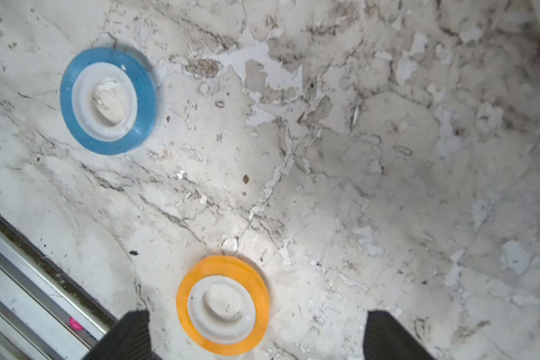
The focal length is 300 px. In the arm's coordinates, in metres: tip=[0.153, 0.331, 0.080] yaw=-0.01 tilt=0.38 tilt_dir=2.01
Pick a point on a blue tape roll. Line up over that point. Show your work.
Blue tape roll: pixel (109, 100)
Going straight down, the gripper lands at: (273, 240)
Error right in the picture ≈ -0.094 m
Error up in the picture ≈ 0.071 m
Picture right, in the arm's axes = (cos(yaw), sin(yaw)) = (cos(-0.01), sin(-0.01)) = (1.000, -0.010)
Picture up, in the arm's axes = (-sin(yaw), cos(yaw)) = (0.010, 1.000)
Move = error right × picture right + error up × picture up = -0.094 × (1.000, -0.010) + 0.071 × (0.010, 1.000) = (-0.093, 0.072) m
Goal = tip + move = (0.153, 0.331) + (-0.093, 0.072) = (0.060, 0.403) m
Distance to move = √((-0.093)² + 0.072²) = 0.118 m
Lined up before the move (within 0.02 m)? 0.118 ≥ 0.02, so no
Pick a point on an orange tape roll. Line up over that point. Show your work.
Orange tape roll: pixel (223, 305)
Going straight down, the gripper lands at: (273, 240)
Error right in the picture ≈ -0.029 m
Error up in the picture ≈ -0.039 m
Picture right, in the arm's axes = (cos(yaw), sin(yaw)) = (cos(-0.01), sin(-0.01)) = (1.000, -0.010)
Picture up, in the arm's axes = (-sin(yaw), cos(yaw)) = (0.010, 1.000)
Move = error right × picture right + error up × picture up = -0.029 × (1.000, -0.010) + (-0.039) × (0.010, 1.000) = (-0.029, -0.039) m
Goal = tip + move = (0.153, 0.331) + (-0.029, -0.039) = (0.124, 0.292) m
Distance to move = √((-0.029)² + (-0.039)²) = 0.049 m
Lined up before the move (within 0.02 m)? 0.049 ≥ 0.02, so no
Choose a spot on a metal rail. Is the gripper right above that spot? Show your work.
Metal rail: pixel (0, 228)
Going straight down, the gripper lands at: (273, 240)
Error right in the picture ≈ -0.180 m
Error up in the picture ≈ -0.006 m (measured in the arm's xy plane; from this camera angle, the point appears above the landing spot)
Picture right, in the arm's axes = (cos(yaw), sin(yaw)) = (cos(-0.01), sin(-0.01)) = (1.000, -0.010)
Picture up, in the arm's axes = (-sin(yaw), cos(yaw)) = (0.010, 1.000)
Move = error right × picture right + error up × picture up = -0.180 × (1.000, -0.010) + (-0.006) × (0.010, 1.000) = (-0.180, -0.004) m
Goal = tip + move = (0.153, 0.331) + (-0.180, -0.004) = (-0.027, 0.327) m
Distance to move = √((-0.180)² + (-0.004)²) = 0.180 m
Lined up (within 0.02 m)? 0.180 ≥ 0.02, so no
